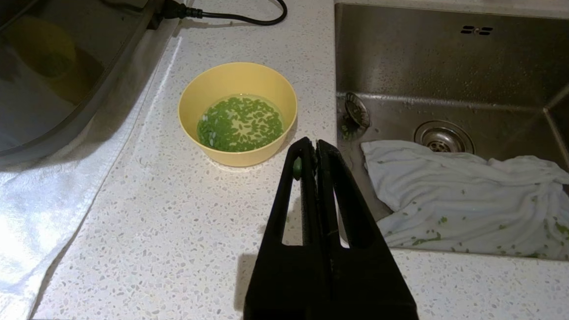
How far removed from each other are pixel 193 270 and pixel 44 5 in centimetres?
22.0

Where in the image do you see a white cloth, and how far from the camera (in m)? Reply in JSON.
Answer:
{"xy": [465, 197], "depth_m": 0.432}

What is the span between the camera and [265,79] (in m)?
0.321

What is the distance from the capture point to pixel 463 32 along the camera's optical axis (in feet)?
1.512

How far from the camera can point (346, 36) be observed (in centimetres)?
48.0

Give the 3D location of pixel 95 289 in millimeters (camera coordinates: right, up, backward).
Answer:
(-153, -105, -252)

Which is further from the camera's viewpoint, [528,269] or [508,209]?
[508,209]

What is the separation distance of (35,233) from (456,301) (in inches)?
14.38

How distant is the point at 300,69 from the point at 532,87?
409 millimetres

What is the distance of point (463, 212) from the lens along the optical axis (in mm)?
422

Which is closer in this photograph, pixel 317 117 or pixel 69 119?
pixel 69 119

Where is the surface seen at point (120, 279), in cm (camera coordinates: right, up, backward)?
(-13.5, -9.8, -25.7)

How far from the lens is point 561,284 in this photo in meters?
0.265

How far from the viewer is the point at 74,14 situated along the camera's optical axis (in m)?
0.238

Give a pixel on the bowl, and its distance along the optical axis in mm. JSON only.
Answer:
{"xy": [237, 112], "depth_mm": 332}

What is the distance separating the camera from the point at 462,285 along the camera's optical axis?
0.265m

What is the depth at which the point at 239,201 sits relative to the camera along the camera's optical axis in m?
0.294

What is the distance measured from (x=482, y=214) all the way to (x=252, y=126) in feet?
1.082

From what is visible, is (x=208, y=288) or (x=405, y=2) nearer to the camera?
(x=208, y=288)
